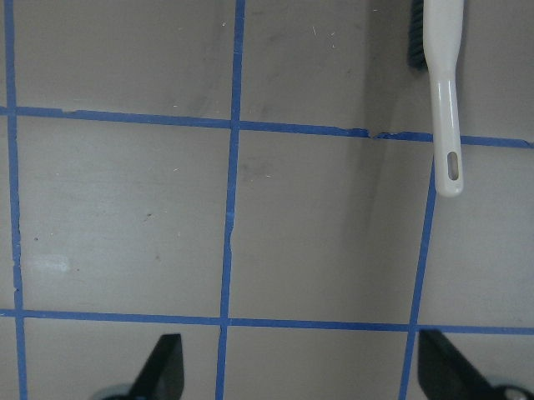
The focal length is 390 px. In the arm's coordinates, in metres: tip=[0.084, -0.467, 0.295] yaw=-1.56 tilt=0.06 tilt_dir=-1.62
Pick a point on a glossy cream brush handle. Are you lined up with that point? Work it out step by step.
Glossy cream brush handle: pixel (444, 14)
Spot straight below the gripper: (266, 223)
Offset right in the picture ≈ 0.172 m
Offset up in the picture ≈ 0.210 m
Picture right, in the arm's axes = (cos(yaw), sin(yaw)) = (cos(-1.56), sin(-1.56)) = (0.011, -1.000)
Picture up, in the arm's axes = (-sin(yaw), cos(yaw)) = (1.000, 0.011)
Move = offset right × picture right + offset up × picture up = 0.172 × (0.011, -1.000) + 0.210 × (1.000, 0.011) = (0.212, -0.170) m
Goal = tip + move = (0.084, -0.467) + (0.212, -0.170) = (0.296, -0.637) m
Distance to move = √(0.212² + (-0.170)²) = 0.272 m
Lined up (within 0.02 m)? 0.272 ≥ 0.02, so no
